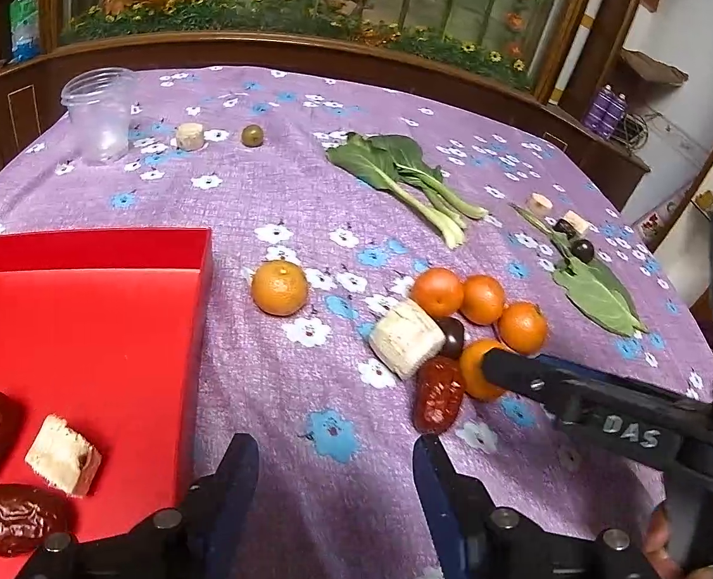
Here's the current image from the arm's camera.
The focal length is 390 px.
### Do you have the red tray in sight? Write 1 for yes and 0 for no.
1

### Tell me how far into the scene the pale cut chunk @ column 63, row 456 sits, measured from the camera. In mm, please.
112mm.

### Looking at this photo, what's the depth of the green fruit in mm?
368mm.

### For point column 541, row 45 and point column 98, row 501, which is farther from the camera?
Point column 541, row 45.

